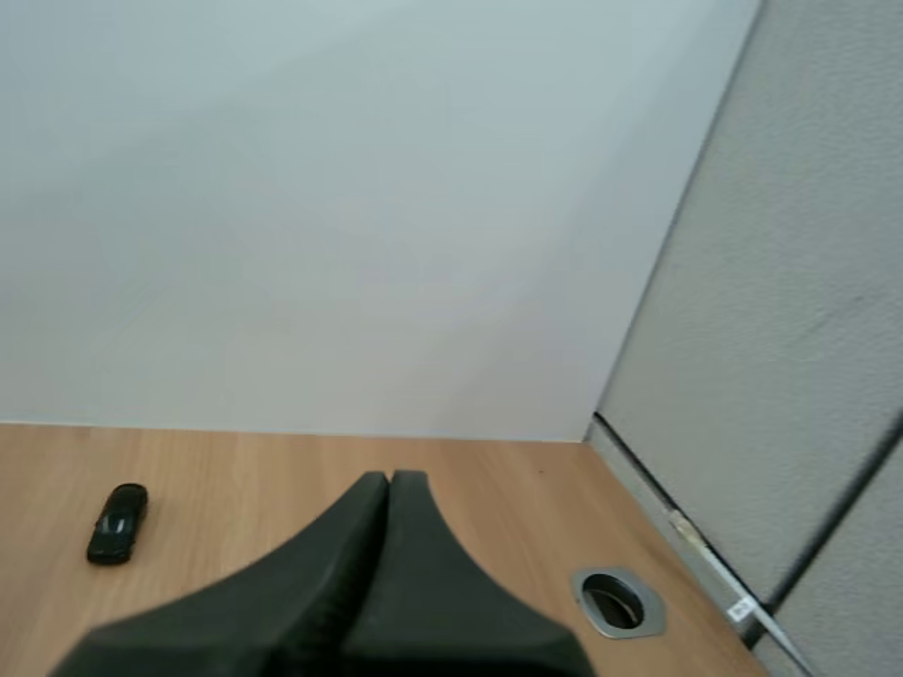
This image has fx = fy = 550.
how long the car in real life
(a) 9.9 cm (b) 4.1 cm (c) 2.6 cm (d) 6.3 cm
d
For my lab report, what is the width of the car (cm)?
2.8 cm.
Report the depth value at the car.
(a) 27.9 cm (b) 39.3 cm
b
